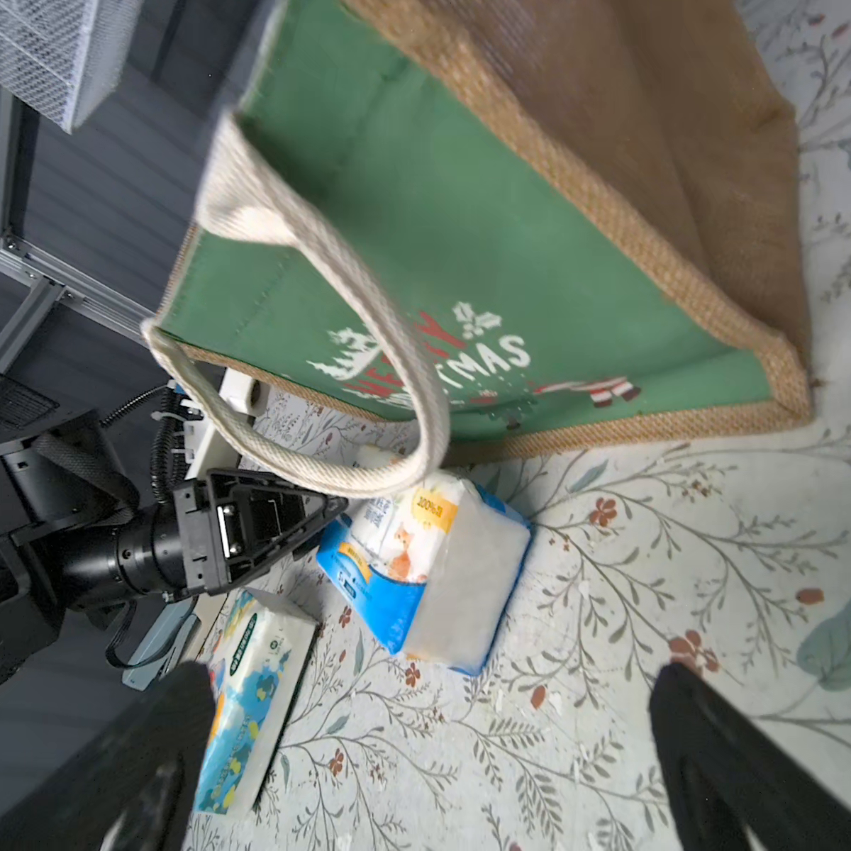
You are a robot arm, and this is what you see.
Q: If a photographer sorted just the cartoon-printed pack at column 249, row 708 and the white-blue-orange pack at column 438, row 576 into near and far layers, would the white-blue-orange pack at column 438, row 576 go in the foreground or the background?
A: the foreground
Q: Suppose a radar at the camera lens pinged once. Would the echo off the cartoon-printed pack at column 249, row 708 arrive before the echo off the white-blue-orange pack at column 438, row 576?
A: no
Q: Which direction, left or right, is a sideways-moving arm going if it passes over the white-blue-orange pack at column 438, row 576 before the cartoon-printed pack at column 249, row 708?
A: left
Q: If a tool sweeps the cartoon-printed pack at column 249, row 708 leftward in the camera image, does the cartoon-printed pack at column 249, row 708 get closer to the white-blue-orange pack at column 438, row 576?
A: no
Q: Cutting away the image from the bottom up, is the cartoon-printed pack at column 249, row 708 gone before the white-blue-orange pack at column 438, row 576?
A: yes
Q: Suppose the gripper picks items starting from the bottom of the frame and working up. Which of the white-blue-orange pack at column 438, row 576 or the cartoon-printed pack at column 249, row 708 does it pick first?
A: the cartoon-printed pack
